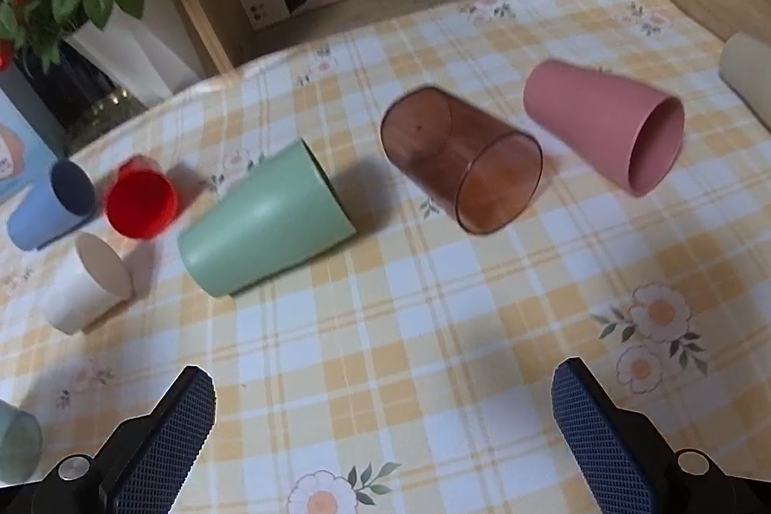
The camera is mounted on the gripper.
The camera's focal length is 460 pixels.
- the mint cup located at (x=281, y=218) grip opening: 0.062 m
- the brownish translucent cup located at (x=470, y=160) width: 0.061 m
- depth at the mint cup located at (x=281, y=218): 0.268 m
